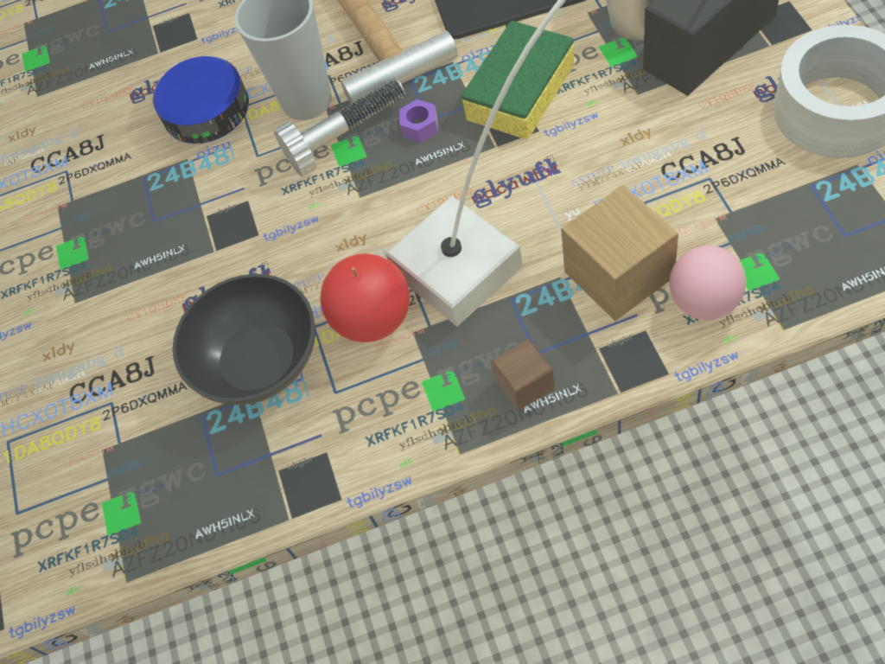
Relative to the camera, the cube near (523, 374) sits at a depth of 77 centimetres.
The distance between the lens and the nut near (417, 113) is 95 centimetres.
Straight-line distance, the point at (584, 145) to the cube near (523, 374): 25 centimetres.
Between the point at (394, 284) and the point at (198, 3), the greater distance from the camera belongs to the point at (198, 3).
